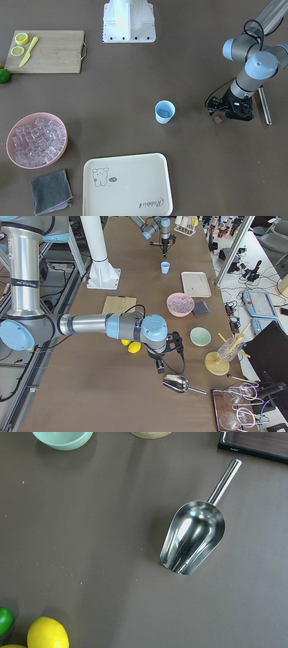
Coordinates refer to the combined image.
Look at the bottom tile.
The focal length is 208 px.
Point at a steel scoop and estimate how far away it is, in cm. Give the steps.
Location: (193, 537)
Edge pixels: (175, 572), (230, 463)
Span in the image = √((230 − 175)² + (572 − 463)²) = 122 px
Physical span ≈ 26.0 cm
Distance = focal length × physical span / span in the image = 208 × 26.0 / 122 = 44.3 cm
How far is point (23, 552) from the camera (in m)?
0.440
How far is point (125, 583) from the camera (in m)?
0.425
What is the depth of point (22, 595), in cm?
43.1
